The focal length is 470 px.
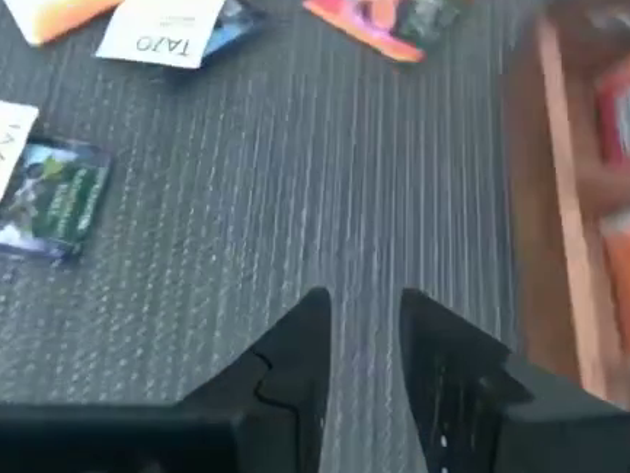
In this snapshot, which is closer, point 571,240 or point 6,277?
point 571,240

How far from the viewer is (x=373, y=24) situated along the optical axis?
0.267 metres

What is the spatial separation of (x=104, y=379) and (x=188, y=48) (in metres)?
0.175

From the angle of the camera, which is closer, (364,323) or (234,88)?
(364,323)

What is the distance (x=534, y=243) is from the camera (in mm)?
211

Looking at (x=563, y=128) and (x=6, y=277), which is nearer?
(x=563, y=128)

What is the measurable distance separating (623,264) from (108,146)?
25.6cm

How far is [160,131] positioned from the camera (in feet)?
0.836

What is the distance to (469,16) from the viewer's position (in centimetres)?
26.9

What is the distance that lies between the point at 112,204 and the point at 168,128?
5.0 cm

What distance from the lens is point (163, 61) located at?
0.259 m

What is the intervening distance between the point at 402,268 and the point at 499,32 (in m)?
0.149

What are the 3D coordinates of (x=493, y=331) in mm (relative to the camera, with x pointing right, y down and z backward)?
(82, 43, -214)

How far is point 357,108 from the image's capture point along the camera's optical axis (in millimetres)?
254

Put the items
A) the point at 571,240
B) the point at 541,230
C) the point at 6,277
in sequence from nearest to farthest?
the point at 571,240 → the point at 541,230 → the point at 6,277

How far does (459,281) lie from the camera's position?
22.3cm

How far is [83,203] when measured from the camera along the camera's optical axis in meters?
0.242

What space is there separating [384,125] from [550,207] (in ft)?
0.316

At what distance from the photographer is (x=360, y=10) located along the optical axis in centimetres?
27.0

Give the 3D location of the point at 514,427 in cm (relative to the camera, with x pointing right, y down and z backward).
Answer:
(2.5, 2.4, -5.9)

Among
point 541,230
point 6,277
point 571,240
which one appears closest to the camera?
point 571,240

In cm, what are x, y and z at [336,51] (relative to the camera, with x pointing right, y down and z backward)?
(1.2, -10.4, -26.6)

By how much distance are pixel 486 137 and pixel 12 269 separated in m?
0.249
